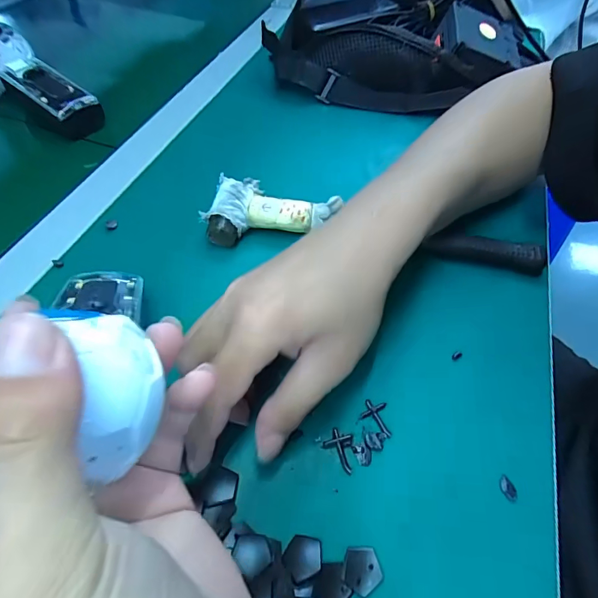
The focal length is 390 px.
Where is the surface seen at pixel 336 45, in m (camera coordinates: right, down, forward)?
(0.040, -0.268, 0.412)

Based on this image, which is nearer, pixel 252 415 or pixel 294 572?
pixel 294 572

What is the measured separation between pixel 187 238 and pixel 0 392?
24.9 centimetres

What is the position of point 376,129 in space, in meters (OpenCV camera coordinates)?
(0.089, -0.195, 0.447)

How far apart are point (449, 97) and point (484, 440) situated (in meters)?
0.349

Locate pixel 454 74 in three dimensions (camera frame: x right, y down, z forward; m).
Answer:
(0.161, -0.232, 0.401)

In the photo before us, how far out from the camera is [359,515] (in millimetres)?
202

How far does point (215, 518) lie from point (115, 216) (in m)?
0.237

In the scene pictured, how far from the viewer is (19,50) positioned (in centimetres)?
40.2

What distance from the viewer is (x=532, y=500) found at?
0.208 meters

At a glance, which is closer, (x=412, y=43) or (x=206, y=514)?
(x=206, y=514)

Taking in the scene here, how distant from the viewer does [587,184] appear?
28.3cm

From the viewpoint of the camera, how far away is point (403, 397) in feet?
0.793

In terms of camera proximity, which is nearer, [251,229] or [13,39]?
[251,229]

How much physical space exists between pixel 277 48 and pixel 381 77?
117mm

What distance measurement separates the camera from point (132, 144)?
37.7 centimetres

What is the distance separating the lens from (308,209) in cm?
29.8

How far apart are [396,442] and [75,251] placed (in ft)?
0.866

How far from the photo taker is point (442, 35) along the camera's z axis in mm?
421

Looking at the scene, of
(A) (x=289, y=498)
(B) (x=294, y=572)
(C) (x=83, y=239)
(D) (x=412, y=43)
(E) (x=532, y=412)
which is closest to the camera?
(B) (x=294, y=572)

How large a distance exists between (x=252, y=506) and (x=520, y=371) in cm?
18.5

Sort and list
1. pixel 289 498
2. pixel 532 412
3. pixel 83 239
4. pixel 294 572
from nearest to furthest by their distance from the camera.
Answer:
pixel 294 572 < pixel 289 498 < pixel 532 412 < pixel 83 239

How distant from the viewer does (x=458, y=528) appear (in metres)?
0.200
